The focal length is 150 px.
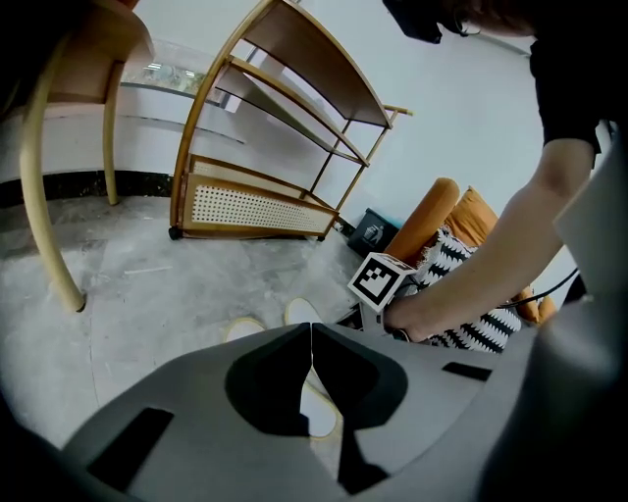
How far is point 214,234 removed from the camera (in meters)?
0.403

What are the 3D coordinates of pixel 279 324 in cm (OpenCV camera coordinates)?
(-7.4, 16.8, 31.3)

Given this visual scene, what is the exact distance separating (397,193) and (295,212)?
0.907 meters

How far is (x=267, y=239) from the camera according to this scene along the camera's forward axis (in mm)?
569

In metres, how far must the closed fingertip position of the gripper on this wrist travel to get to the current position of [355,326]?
0.133

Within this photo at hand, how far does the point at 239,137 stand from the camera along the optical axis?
0.474 meters

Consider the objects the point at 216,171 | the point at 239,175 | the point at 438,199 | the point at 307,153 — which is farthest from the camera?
the point at 307,153

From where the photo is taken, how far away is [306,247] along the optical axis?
0.689 meters

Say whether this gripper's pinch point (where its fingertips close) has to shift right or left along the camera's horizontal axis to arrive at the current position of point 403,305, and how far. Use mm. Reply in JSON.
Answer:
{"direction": "right", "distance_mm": 111}

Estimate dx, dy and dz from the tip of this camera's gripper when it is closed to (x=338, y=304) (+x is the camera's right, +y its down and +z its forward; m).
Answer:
(0.081, 0.127, 0.363)

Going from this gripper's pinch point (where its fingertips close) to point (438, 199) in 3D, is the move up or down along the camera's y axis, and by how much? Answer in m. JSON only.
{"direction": "up", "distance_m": 0.216}

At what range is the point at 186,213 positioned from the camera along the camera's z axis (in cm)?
30.3

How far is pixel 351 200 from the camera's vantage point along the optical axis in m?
1.181

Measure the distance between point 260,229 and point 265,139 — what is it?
426 millimetres

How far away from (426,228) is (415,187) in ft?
2.549

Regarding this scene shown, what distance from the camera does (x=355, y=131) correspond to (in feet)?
2.684

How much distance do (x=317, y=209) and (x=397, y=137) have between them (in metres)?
1.055

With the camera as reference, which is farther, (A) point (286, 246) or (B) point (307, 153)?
(B) point (307, 153)

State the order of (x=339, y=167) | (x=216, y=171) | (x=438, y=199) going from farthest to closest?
(x=339, y=167)
(x=216, y=171)
(x=438, y=199)

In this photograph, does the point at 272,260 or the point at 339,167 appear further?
the point at 339,167

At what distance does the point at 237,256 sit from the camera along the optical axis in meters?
0.416

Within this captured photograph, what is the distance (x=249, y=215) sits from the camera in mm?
431

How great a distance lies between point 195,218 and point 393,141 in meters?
1.410

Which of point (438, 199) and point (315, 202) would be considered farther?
point (315, 202)

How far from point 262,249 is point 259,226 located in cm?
8.0

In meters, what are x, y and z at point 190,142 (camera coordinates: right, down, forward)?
(-0.404, -0.364, 0.344)

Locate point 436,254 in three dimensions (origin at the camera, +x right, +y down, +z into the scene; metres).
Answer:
(0.363, 0.011, 0.355)
